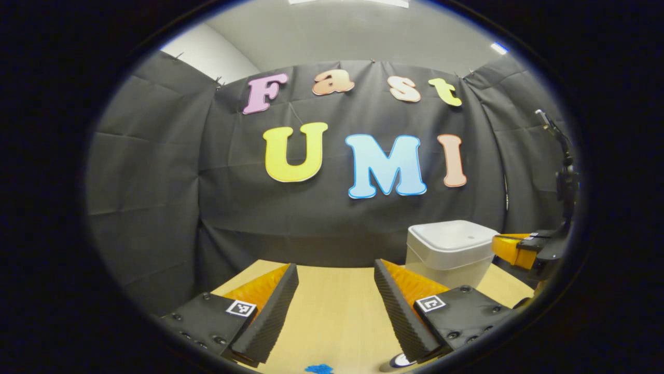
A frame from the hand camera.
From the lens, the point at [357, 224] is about 75.2 cm away.
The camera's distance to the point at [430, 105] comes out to 75.7 cm.
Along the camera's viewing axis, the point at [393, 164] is 75.6 cm out.
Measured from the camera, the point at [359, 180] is 75.9 cm away.
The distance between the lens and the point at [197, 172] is 82.4 cm.
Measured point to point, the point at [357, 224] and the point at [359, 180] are 23.3 cm apart.
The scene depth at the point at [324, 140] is 77.9 cm.
